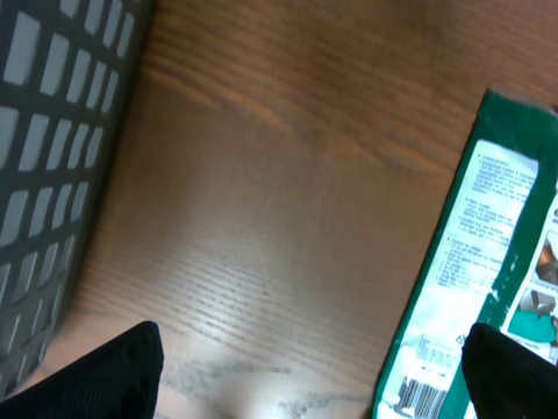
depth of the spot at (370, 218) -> About 29.5 centimeters from the camera.
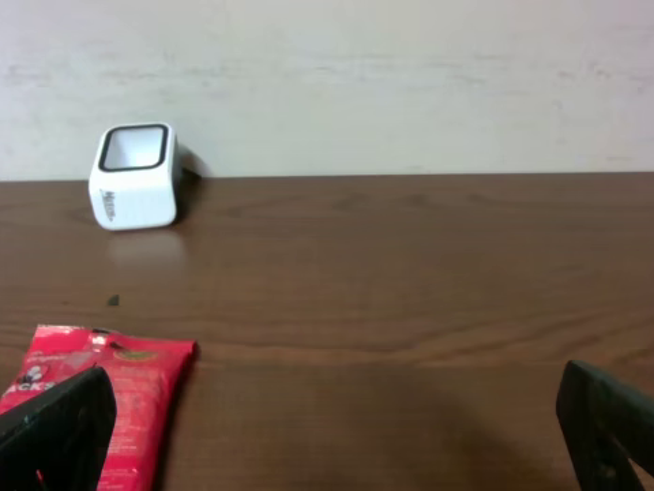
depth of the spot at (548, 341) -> About 33.2 centimeters from the camera.
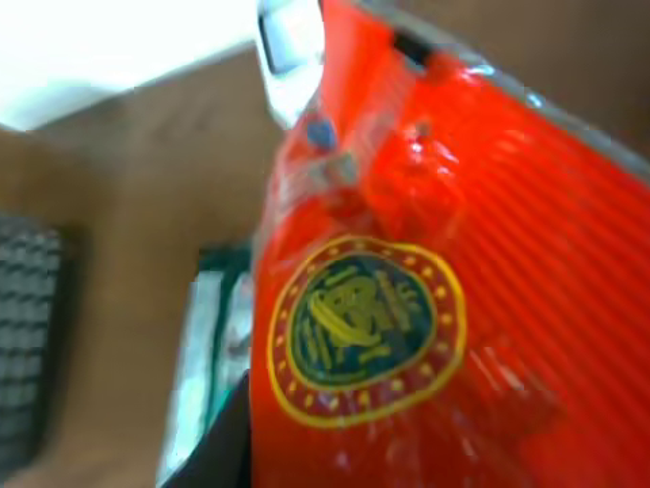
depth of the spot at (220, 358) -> About 44.2 centimeters from the camera.
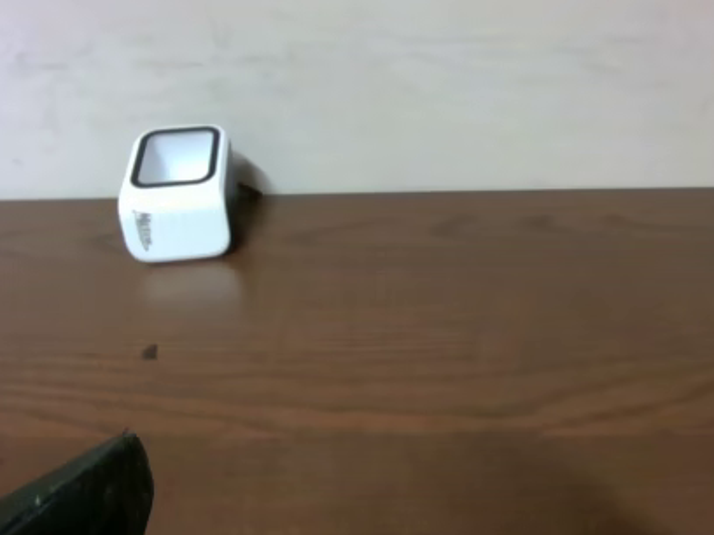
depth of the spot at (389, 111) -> About 57.4 centimeters from the camera.
